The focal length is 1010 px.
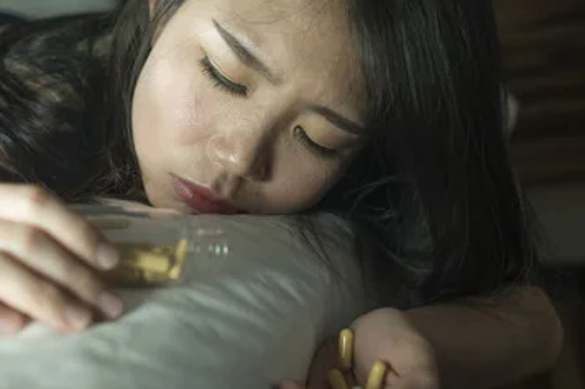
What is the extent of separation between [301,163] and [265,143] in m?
0.05

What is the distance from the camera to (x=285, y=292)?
0.67 metres

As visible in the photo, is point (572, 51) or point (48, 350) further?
point (572, 51)

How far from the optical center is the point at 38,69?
3.24ft

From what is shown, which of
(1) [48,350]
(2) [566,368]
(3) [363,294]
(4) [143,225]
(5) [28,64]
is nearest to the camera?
(1) [48,350]

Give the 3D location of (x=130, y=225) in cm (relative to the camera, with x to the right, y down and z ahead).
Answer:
(-11, 2, 70)

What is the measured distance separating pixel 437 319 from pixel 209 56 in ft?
0.92

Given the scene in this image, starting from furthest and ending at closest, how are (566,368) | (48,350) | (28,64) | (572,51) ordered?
(572,51), (566,368), (28,64), (48,350)

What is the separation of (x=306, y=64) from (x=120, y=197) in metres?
0.22

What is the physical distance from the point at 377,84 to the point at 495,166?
171mm

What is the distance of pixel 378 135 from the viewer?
0.87 metres

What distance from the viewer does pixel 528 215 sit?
3.41 feet

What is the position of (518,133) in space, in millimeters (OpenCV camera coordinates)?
(414, -112, 1880)

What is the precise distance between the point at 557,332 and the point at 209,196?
1.18 feet

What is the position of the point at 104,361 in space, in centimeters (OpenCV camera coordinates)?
(-10, 9, 52)

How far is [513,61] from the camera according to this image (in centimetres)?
184

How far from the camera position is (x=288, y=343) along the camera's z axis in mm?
642

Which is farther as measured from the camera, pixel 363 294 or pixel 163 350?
pixel 363 294

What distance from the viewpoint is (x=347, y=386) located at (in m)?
0.67

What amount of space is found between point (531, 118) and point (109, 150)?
3.62 ft

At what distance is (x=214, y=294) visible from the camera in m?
0.61

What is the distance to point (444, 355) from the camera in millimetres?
784
